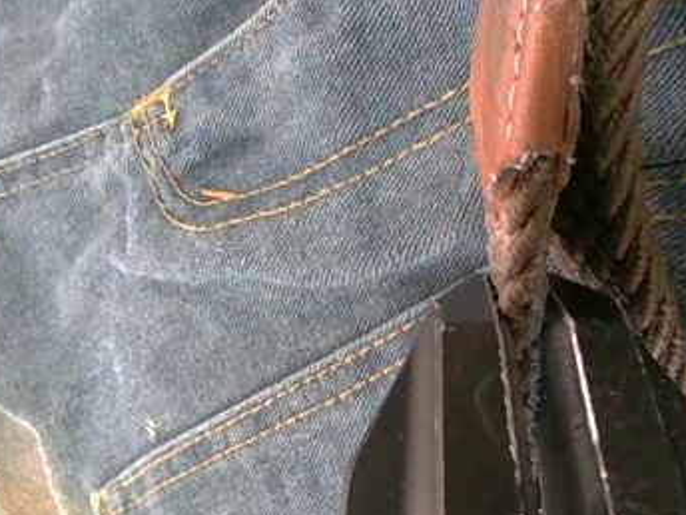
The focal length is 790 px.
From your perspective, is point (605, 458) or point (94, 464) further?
point (94, 464)

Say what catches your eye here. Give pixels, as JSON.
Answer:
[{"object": "braided belt", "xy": [563, 204]}]

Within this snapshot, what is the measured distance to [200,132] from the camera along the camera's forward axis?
0.581ft

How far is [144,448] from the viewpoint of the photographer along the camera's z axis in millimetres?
202

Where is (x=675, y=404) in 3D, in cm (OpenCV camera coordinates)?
(2.9, 1.3, 6.7)

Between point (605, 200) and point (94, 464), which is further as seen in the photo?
point (94, 464)

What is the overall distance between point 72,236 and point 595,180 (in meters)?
0.160

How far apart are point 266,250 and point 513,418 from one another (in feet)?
0.352

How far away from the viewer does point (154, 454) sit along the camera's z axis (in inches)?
7.86

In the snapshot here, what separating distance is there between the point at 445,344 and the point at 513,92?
24 mm

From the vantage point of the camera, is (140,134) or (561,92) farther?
(140,134)

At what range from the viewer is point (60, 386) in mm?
223

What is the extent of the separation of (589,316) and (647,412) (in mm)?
13

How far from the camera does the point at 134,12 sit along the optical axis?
0.189 metres

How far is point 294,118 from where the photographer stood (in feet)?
0.522

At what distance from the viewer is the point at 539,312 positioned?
79mm

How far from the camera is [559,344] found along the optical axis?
0.247 ft

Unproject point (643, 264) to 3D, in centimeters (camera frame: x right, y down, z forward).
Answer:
(3.5, 0.1, 8.8)
